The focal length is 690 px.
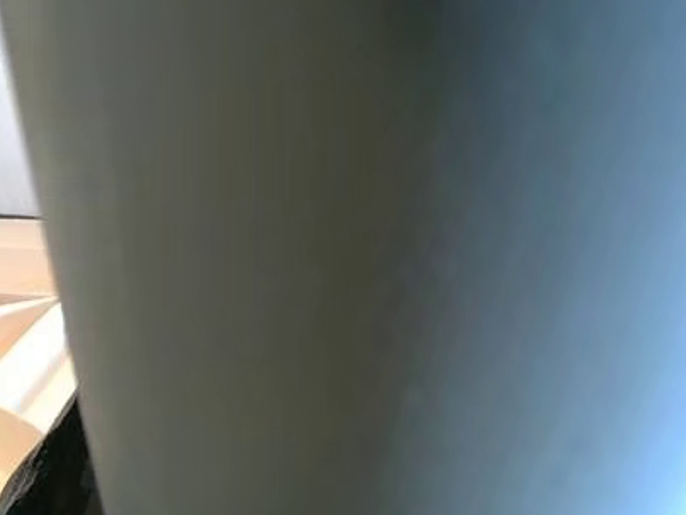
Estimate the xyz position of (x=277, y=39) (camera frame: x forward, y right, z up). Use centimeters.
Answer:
(4.1, -0.4, 1.3)

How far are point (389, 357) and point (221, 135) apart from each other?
1.9 cm

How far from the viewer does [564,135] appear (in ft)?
0.14

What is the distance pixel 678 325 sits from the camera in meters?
0.05

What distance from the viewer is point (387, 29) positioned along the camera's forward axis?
4.1 cm

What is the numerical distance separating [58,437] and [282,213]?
3.8 cm

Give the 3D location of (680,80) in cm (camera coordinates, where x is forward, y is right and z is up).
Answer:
(4.4, 2.0, 1.1)

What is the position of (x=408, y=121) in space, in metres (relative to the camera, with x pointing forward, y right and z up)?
(0.043, 0.004, 0.008)

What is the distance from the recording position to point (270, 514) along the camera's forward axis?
0.179ft

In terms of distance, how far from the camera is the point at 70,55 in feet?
0.15

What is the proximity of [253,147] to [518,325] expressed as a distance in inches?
0.86

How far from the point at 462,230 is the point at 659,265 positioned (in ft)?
0.05

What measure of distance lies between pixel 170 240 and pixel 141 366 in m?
0.01

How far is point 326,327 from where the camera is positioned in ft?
0.16

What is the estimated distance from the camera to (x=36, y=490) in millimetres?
61

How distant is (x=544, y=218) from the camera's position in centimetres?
4.6

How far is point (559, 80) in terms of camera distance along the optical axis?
0.04 metres
